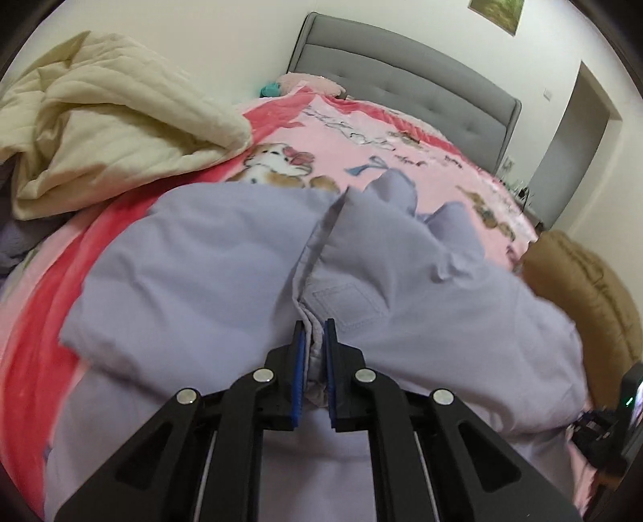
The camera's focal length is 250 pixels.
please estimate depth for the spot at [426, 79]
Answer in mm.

It's 1097 millimeters away.

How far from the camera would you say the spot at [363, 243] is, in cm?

14.8 centimeters.

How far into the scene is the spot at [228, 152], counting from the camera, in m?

That's 0.324 meters.

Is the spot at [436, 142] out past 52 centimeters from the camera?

yes

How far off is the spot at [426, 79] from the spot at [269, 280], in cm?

About 169.2 centimeters, straight-line.

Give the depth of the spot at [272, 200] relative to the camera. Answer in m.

Roughly 0.182 meters.

